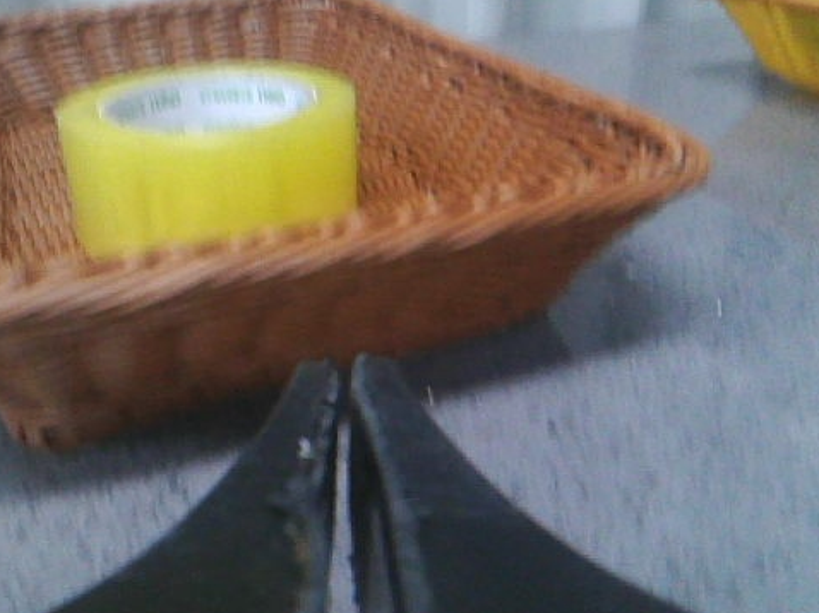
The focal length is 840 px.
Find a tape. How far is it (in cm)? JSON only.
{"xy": [209, 153], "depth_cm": 26.4}
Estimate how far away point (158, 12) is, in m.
0.468
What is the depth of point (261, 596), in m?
0.057
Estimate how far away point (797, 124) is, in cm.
45.7
